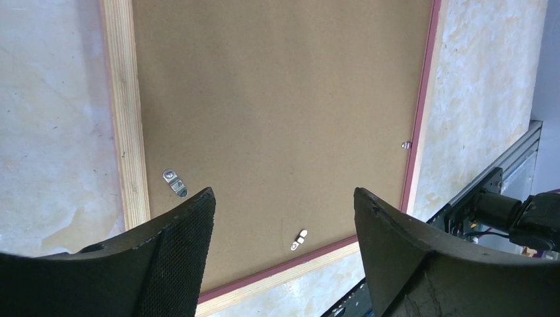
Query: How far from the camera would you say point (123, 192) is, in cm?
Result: 19.3 cm
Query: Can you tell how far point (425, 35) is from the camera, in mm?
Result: 338 mm
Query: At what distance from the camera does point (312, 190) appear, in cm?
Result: 29.3 cm
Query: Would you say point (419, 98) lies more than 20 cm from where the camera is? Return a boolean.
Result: True
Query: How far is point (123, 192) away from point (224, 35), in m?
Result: 0.131 m
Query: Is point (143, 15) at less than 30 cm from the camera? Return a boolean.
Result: True
